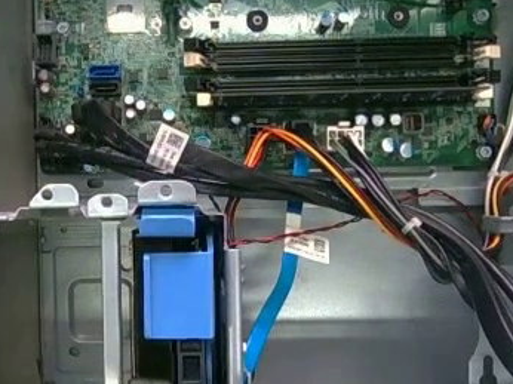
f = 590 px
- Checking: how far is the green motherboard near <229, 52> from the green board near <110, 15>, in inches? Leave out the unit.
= 2.7
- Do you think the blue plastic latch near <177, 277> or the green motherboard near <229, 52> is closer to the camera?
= blue plastic latch
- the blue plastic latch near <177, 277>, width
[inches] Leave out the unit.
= 0.8
